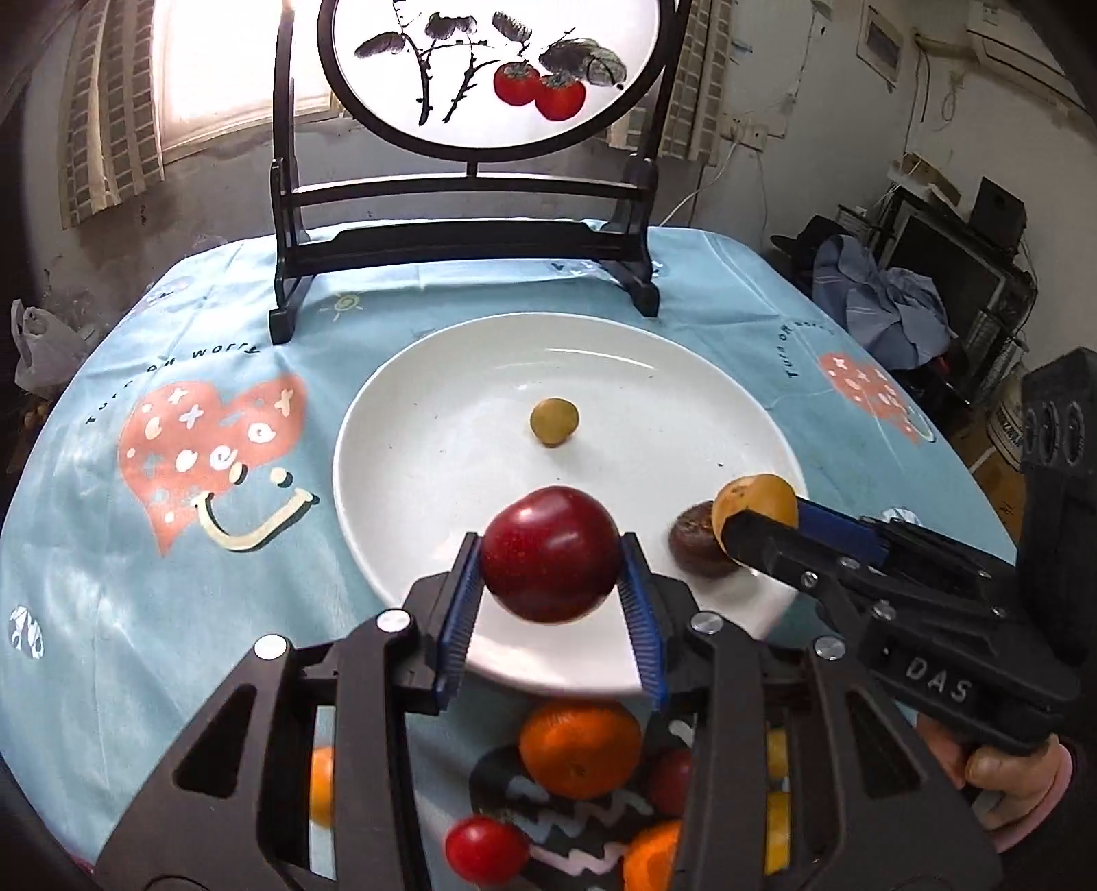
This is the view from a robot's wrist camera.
As the camera sees it, getting the small green-yellow fruit @ (554, 421) to the round painted screen @ (474, 227) takes a move of 2.9 in left, 7.4 in up and 4.8 in forward.
To place the round painted screen @ (474, 227) at the dark brown fruit @ (696, 547), the robot would have to move it horizontally to the right in the image.
Against the dark red plum @ (550, 552), in depth from the camera, the white plate @ (426, 480) is farther.
In this shot, the vertical image direction of the round painted screen @ (474, 227) with respect to the white plate @ (426, 480) is up.
